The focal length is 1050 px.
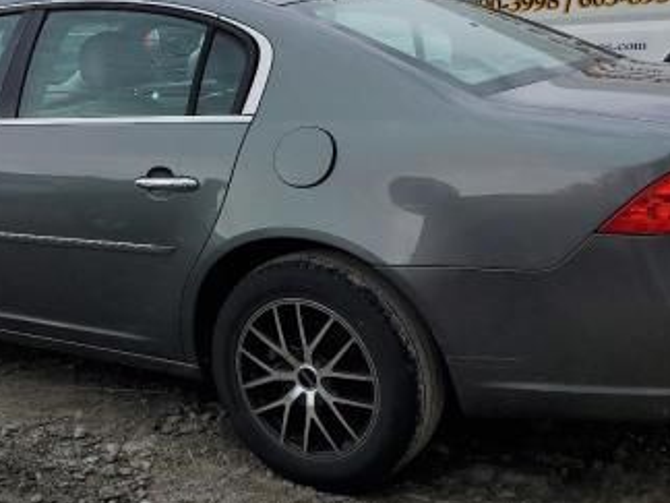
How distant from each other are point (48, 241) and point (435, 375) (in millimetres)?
1373

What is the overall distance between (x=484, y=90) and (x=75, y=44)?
57.7 inches

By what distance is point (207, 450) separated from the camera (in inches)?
131

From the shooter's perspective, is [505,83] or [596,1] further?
[596,1]

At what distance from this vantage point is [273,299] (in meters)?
2.96

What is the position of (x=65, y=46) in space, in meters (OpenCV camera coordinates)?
(-0.93, -0.71, 3.55)

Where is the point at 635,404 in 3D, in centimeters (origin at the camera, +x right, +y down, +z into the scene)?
(74, 38, 265)

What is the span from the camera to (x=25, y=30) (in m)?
3.64

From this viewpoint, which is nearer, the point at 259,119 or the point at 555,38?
the point at 259,119

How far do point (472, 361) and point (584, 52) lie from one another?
1.45 m

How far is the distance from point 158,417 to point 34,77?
49.4 inches

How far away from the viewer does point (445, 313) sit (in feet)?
8.93

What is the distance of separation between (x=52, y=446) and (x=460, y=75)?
5.76 feet

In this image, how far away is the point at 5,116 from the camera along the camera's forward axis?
3.56 metres

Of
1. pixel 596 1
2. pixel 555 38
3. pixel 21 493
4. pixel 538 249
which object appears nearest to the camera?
pixel 538 249

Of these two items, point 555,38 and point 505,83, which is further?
point 555,38

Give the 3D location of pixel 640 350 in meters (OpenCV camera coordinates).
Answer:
(0.73, 0.24, 2.59)

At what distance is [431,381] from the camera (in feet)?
9.24

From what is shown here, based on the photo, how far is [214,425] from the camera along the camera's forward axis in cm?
351

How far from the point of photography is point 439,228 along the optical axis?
270 cm

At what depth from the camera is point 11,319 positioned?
142 inches

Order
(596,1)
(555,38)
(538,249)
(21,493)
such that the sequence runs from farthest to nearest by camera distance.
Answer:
(596,1) → (555,38) → (21,493) → (538,249)

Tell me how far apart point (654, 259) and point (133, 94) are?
66.6 inches
